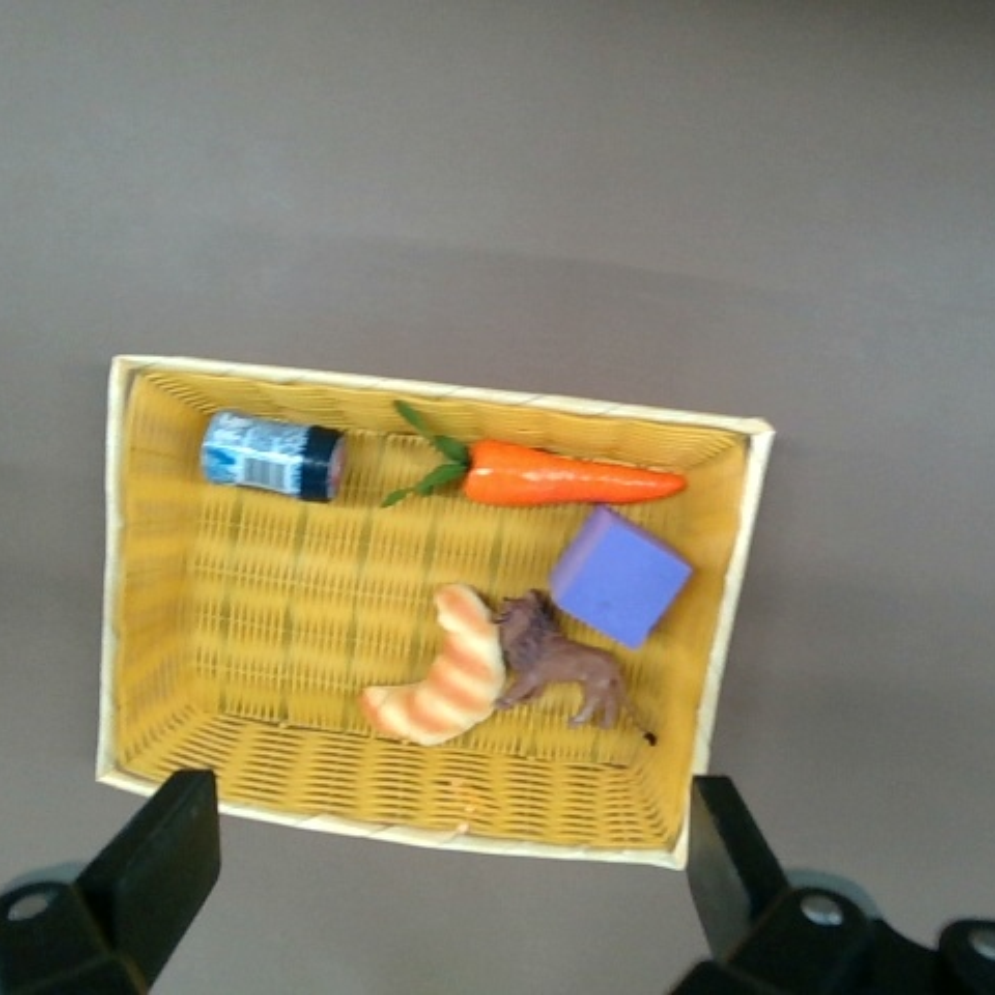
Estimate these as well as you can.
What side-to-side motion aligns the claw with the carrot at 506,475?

0.3 inches right

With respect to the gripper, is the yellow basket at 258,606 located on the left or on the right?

Left

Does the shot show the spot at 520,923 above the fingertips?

No

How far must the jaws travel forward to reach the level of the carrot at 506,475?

13.5 inches

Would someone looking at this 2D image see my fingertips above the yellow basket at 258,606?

No

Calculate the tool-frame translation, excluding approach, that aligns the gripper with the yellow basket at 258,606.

6.4 inches left; 2.3 inches down

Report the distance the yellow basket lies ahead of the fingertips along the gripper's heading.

15.3 inches

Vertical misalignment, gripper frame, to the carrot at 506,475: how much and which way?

1.4 inches up

